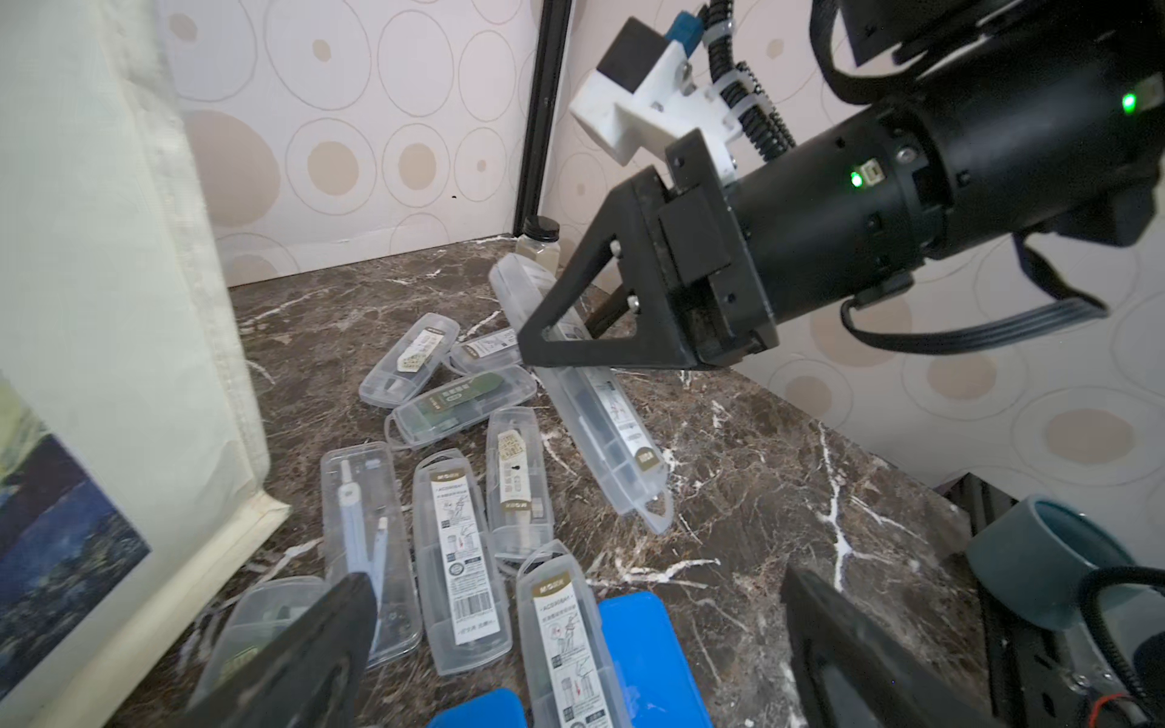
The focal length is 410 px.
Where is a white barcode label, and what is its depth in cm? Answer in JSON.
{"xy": [463, 557], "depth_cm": 25.3}
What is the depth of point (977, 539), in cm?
36.7
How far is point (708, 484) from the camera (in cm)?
37.2
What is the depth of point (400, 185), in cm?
56.2
